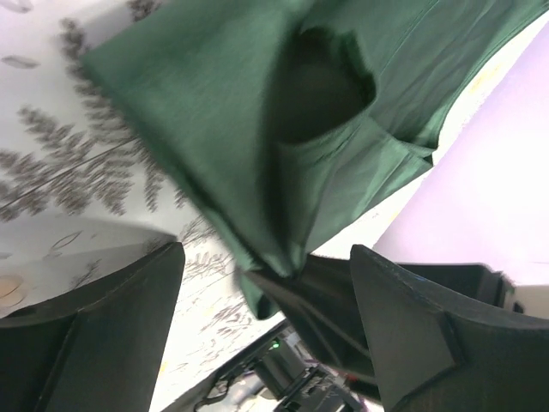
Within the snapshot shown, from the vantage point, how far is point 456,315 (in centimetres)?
7.0

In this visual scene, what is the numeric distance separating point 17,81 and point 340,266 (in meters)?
0.155

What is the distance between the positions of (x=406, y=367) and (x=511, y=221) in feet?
1.694

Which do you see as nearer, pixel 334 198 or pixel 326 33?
pixel 326 33

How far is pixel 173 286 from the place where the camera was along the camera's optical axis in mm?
136

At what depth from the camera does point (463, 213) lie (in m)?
0.528

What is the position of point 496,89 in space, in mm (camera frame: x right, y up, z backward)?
(313, 164, -456)

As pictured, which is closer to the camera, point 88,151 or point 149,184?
point 88,151

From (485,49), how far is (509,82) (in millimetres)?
242

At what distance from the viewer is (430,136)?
0.306 meters

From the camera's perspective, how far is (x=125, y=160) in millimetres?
100

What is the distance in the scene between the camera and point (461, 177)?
51.5 centimetres

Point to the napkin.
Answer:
(257, 128)

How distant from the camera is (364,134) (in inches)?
8.17

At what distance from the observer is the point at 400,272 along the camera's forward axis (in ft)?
0.346

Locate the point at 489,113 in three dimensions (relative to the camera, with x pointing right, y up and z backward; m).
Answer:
(0.314, 0.135, -0.471)

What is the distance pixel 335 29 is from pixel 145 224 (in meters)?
0.099

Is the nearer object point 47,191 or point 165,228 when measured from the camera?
point 47,191
